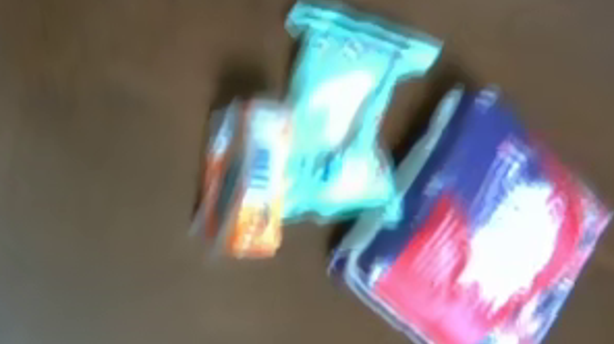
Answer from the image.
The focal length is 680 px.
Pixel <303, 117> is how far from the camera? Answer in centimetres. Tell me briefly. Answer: Measured from the camera, pixel <303, 117> is 38.7 cm away.
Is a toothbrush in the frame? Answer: No.
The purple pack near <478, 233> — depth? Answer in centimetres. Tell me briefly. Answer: Relative to the camera, the purple pack near <478, 233> sits at a depth of 39.1 cm.
